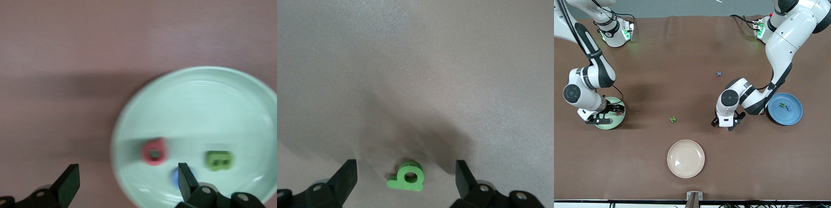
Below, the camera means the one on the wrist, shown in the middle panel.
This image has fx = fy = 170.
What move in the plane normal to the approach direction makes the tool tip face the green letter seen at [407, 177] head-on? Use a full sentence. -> For the TCP to aim directly at the green letter seen at [407, 177], the required in-plane correction is 0.2cm right and 0.2cm down.
